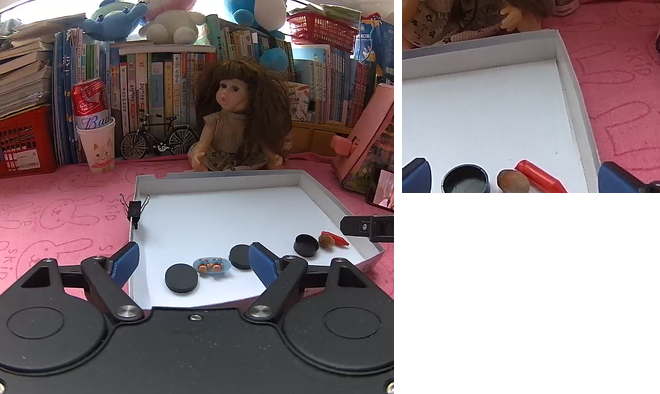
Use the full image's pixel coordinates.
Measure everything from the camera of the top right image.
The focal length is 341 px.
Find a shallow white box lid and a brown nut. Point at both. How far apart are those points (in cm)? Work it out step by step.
Shallow white box lid: at (439, 54), depth ≈ 34.7 cm
Brown nut: at (513, 183), depth ≈ 22.1 cm
Gap across the image ≈ 12.4 cm
Depth gap = 34.7 - 22.1 = 12.6 cm
Total distance = sqrt(gap across the image^2 + depth gap^2) = sqrt(12.4^2 + 12.6^2) = 17.7 cm
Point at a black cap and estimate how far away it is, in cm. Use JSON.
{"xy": [465, 185], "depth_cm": 23.3}
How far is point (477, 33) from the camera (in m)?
0.397
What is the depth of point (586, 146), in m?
0.230
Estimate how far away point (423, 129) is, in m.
0.294
